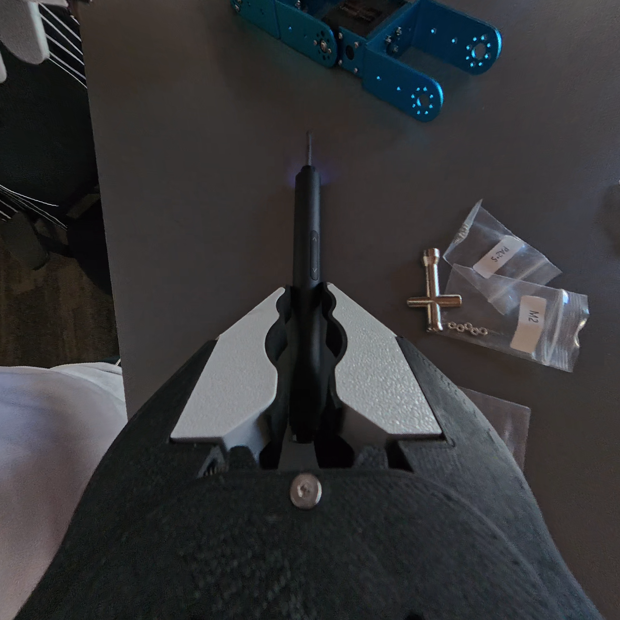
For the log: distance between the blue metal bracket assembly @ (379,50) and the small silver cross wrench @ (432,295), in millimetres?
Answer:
171
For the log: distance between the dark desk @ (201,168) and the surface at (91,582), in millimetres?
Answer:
215
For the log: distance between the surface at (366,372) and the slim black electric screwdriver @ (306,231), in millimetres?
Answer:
97
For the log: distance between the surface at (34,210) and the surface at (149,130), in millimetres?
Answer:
1103
